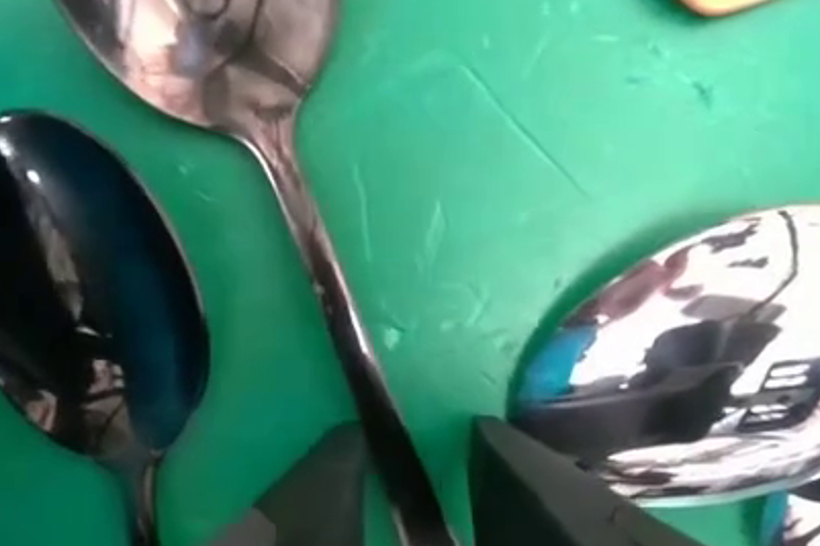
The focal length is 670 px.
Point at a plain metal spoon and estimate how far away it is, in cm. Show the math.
Location: (70, 275)
Edge pixels: (6, 396), (187, 263)
Apparent size = sqrt((187 - 6)**2 + (396 - 263)**2) = 225 px
True size ~ 3.2 cm
Distance = focal length * true size / apparent size = 670 * 3.2 / 225 = 9.5 cm
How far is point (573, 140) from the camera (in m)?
0.103
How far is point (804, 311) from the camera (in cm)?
9.4
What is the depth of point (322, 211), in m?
0.102
